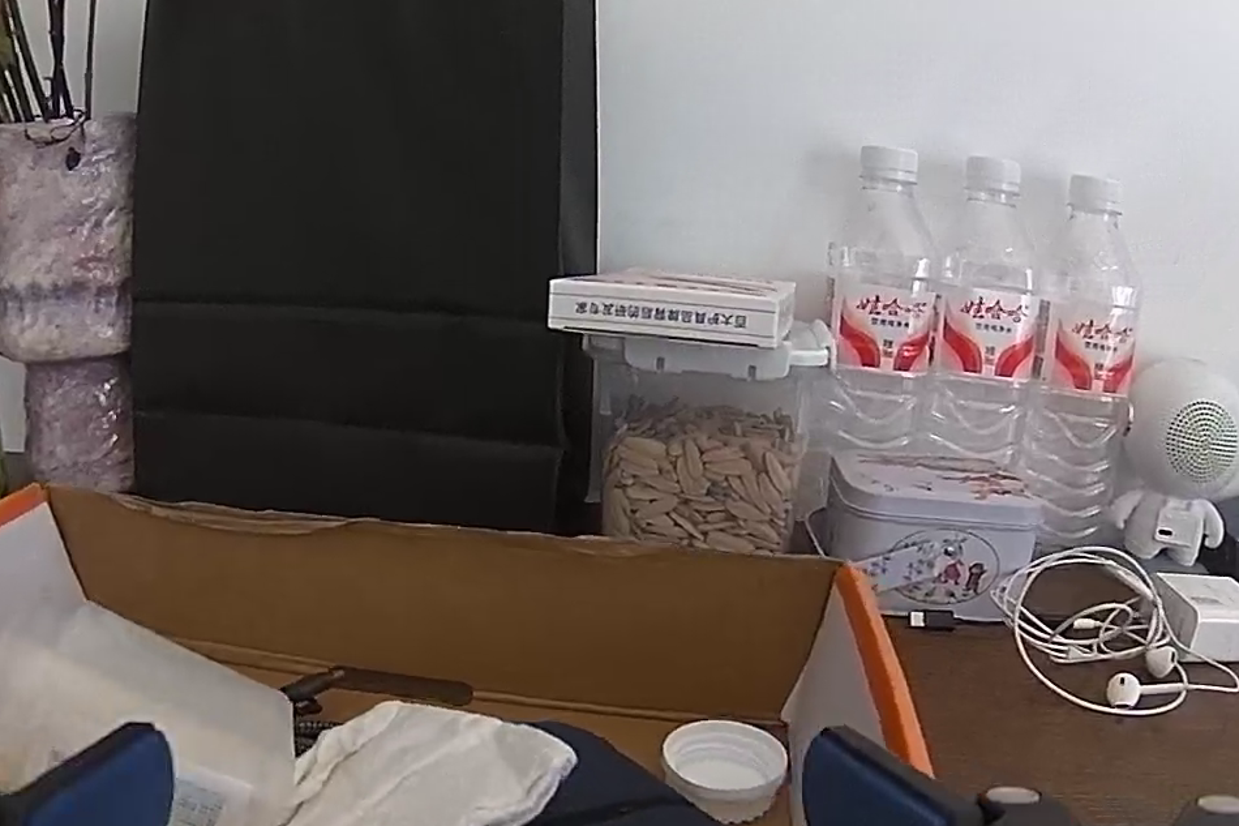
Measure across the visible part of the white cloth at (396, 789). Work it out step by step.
Physical size ~ 7.3 cm
Edge pixels: (283, 802), (571, 769)
Apparent size = sqrt((571 - 283)**2 + (802 - 769)**2) = 290 px
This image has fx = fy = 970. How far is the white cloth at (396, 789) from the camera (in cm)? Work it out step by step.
Distance = focal length * physical size / apparent size = 970 * 7.3 / 290 = 24.4 cm
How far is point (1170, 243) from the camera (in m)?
0.47
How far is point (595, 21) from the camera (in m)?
0.47
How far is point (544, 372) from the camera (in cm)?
47.3
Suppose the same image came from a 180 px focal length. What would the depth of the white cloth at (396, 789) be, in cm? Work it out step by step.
Distance = focal length * physical size / apparent size = 180 * 7.3 / 290 = 4.5 cm
